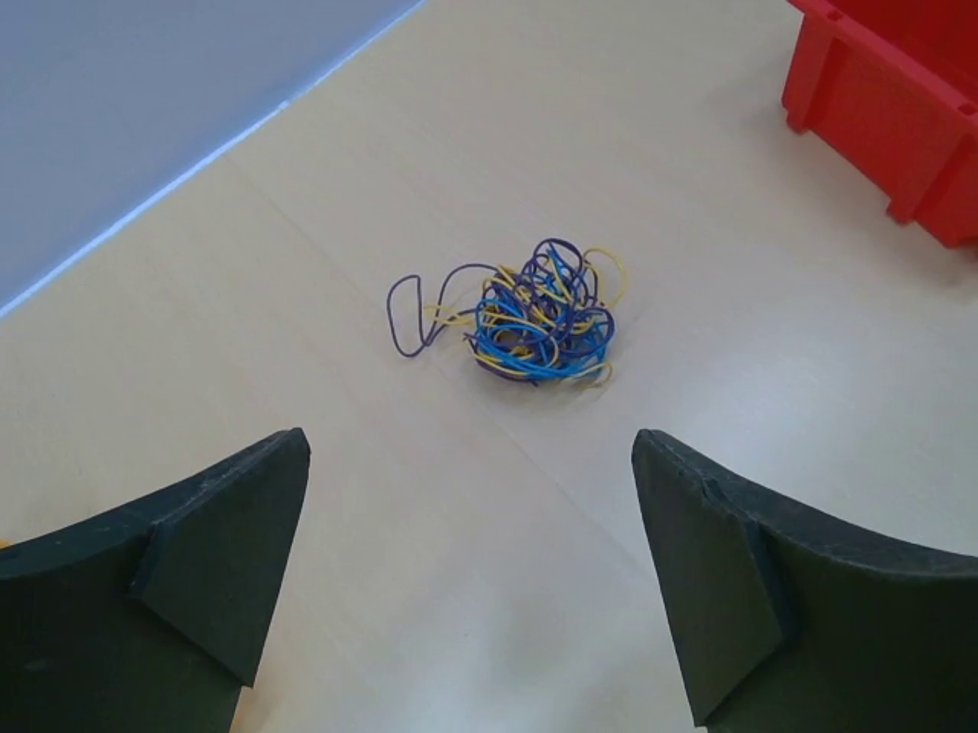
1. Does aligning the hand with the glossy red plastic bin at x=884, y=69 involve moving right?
Yes.
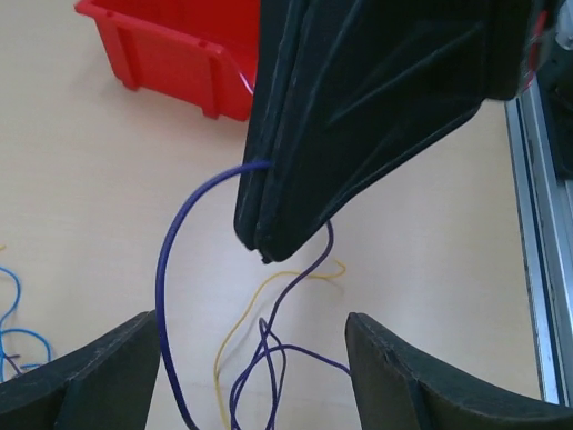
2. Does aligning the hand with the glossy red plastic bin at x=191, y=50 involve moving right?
No.
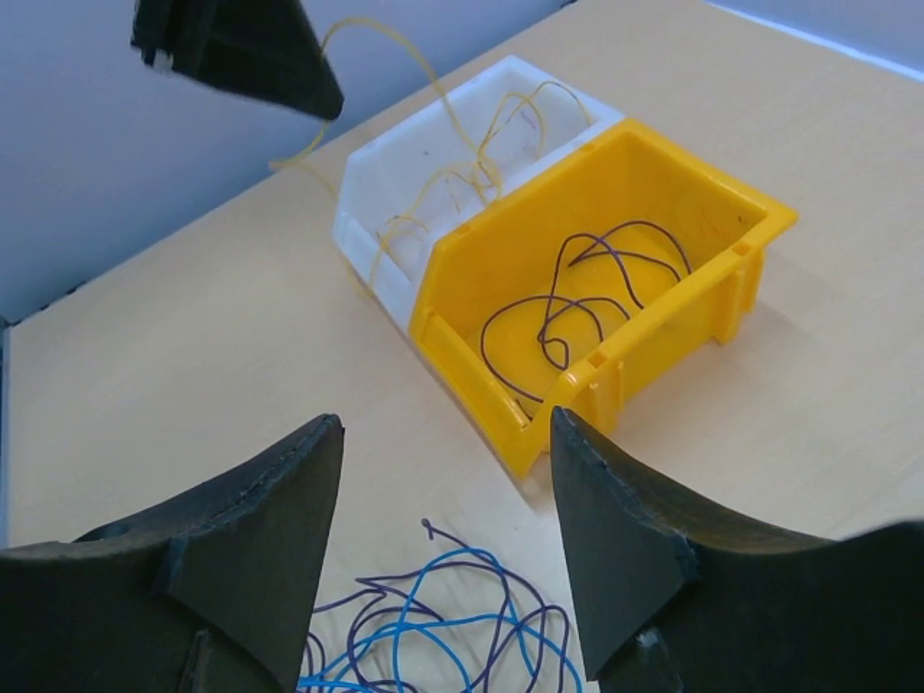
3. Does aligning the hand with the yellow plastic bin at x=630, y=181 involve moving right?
Yes.
